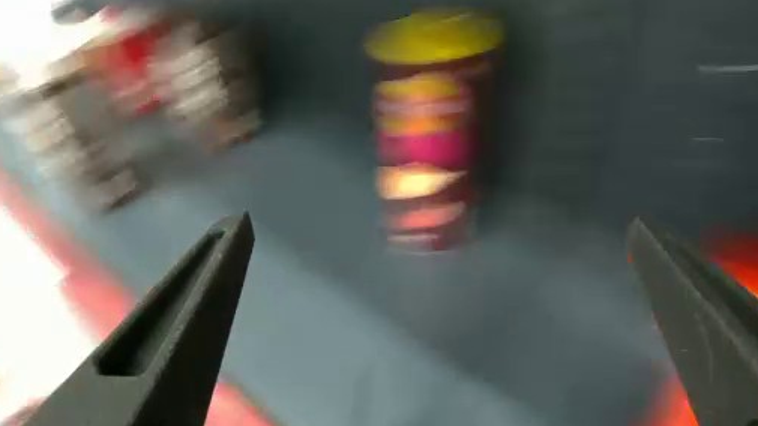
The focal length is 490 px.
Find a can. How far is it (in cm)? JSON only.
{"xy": [430, 48], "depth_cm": 37.1}
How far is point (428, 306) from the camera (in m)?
0.45
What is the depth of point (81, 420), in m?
0.07
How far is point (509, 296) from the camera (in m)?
0.46
